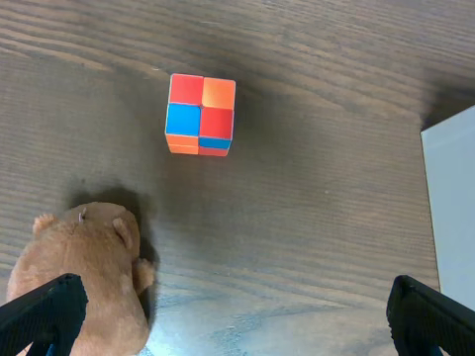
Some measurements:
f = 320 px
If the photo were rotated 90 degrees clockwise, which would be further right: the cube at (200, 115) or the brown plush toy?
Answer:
The cube
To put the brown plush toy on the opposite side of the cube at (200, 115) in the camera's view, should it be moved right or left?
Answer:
Right
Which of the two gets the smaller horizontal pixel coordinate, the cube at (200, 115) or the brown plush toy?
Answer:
The brown plush toy
